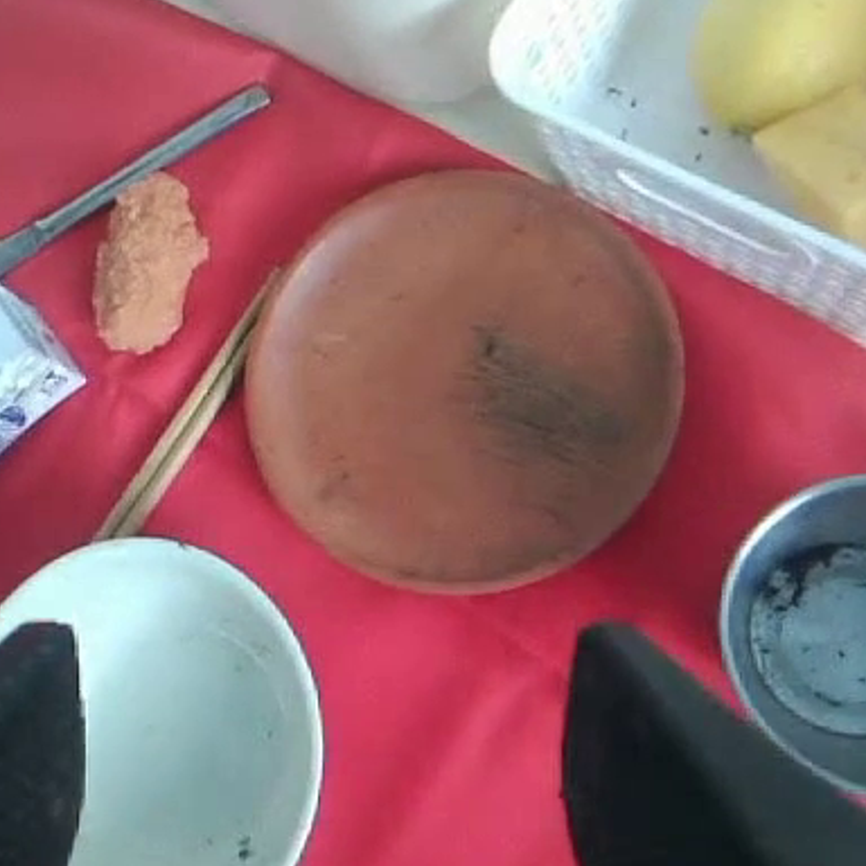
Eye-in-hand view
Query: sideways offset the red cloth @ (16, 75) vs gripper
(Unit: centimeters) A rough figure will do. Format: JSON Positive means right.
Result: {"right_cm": -13}
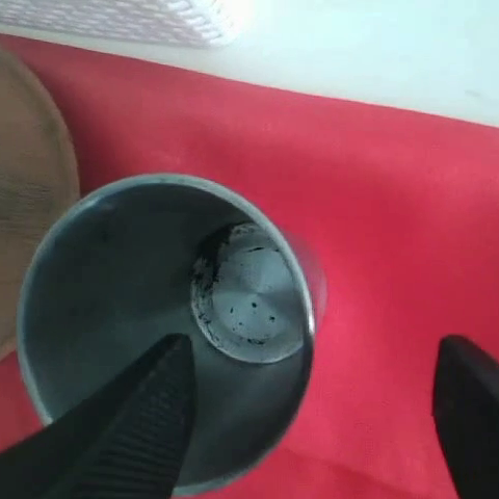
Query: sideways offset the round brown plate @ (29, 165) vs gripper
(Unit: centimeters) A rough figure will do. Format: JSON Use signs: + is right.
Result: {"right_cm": -12}
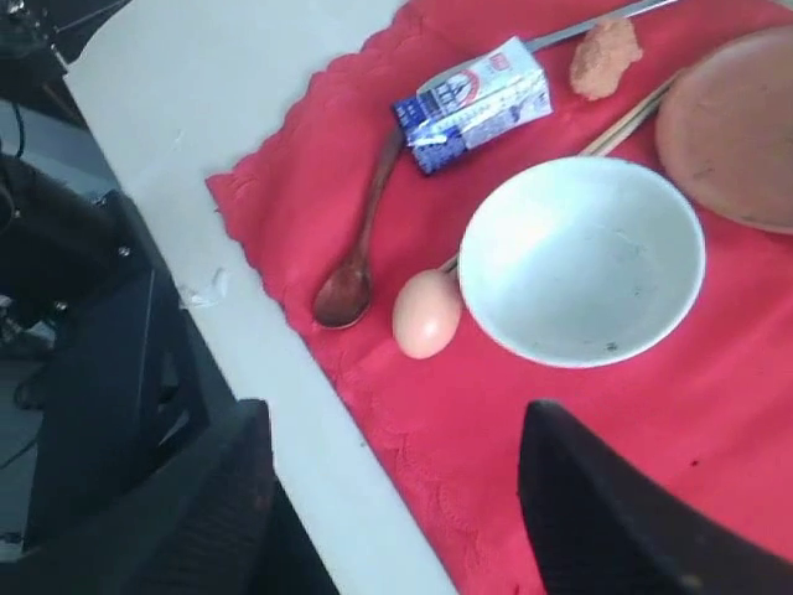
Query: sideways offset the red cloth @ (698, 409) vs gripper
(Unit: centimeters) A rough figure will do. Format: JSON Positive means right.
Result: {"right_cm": 16}
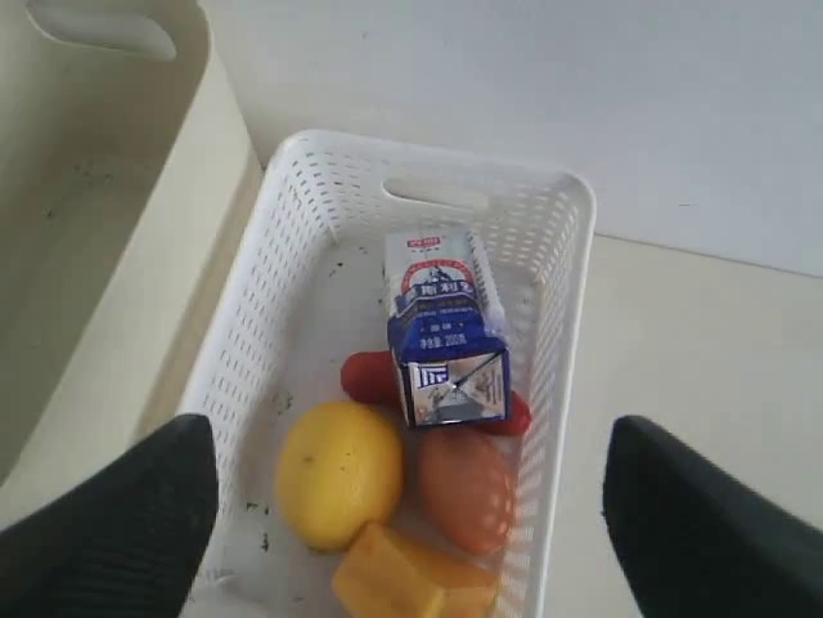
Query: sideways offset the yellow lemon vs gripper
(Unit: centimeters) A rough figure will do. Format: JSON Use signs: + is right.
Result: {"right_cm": -3}
